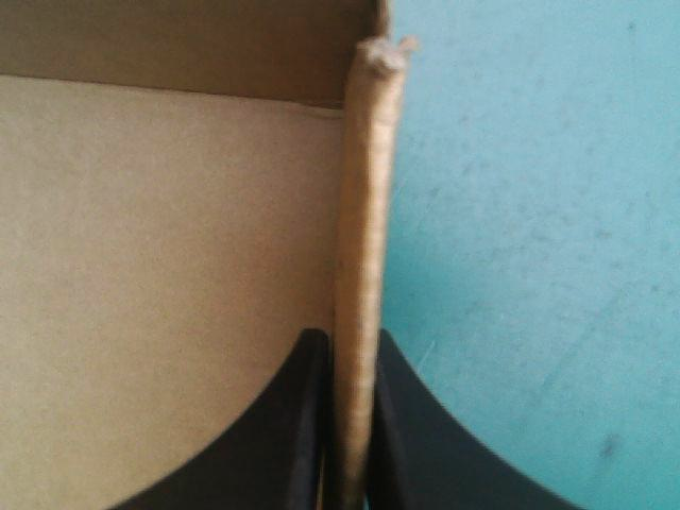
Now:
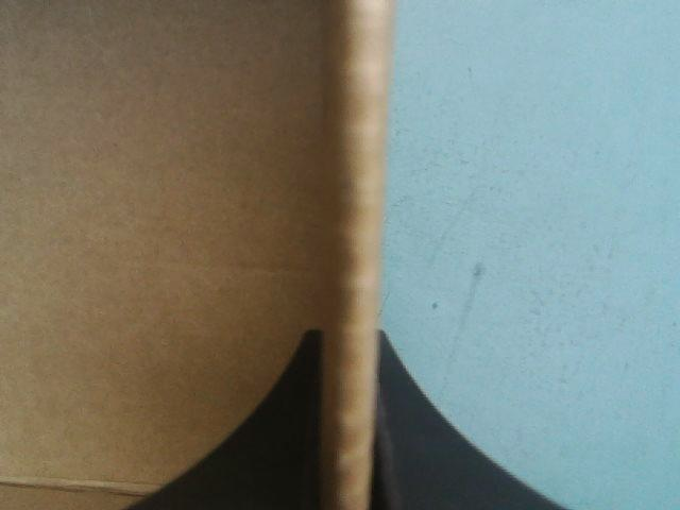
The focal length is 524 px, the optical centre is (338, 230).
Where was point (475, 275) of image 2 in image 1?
[605, 459]
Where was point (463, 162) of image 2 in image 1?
[603, 227]
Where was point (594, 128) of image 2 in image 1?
out of view
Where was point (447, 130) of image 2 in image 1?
[575, 155]
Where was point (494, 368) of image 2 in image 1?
out of view
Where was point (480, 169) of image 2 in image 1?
[639, 244]
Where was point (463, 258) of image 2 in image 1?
[585, 427]
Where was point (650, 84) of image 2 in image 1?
out of view
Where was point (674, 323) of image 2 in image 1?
out of view
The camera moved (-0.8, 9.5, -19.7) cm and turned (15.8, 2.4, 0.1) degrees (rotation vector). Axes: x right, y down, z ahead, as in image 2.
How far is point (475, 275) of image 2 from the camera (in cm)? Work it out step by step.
In image 1: (605, 459)
Lens distortion: small
Corrected for the turn = (605, 459) rotated by (-15.8, -2.4, -0.1) degrees = (624, 652)
Parallax in y = 652 − 275 = 377 px
Pixels from centre = 652 − 230 = 422 px
Depth = (focal length × move down − pixels from centre × move ahead) / parallax = (524 × 9.5 − 422 × (-19.7)) / 377 = (4978 − (-8313.4)) / 377 = 13291.4 / 377 = 35.3 cm
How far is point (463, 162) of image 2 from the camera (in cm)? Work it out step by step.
In image 1: (603, 227)
Lens distortion: small
Corrected for the turn = (603, 227) rotated by (-15.8, -2.4, -0.1) degrees = (585, 373)
Parallax in y = 373 − 162 = 211 px
Pixels from centre = 373 − 230 = 143 px
Depth = (focal length × move down − pixels from centre × move ahead) / parallax = (524 × 9.5 − 143 × (-19.7)) / 211 = (4978 − (-2817.1)) / 211 = 7795.1 / 211 = 36.9 cm
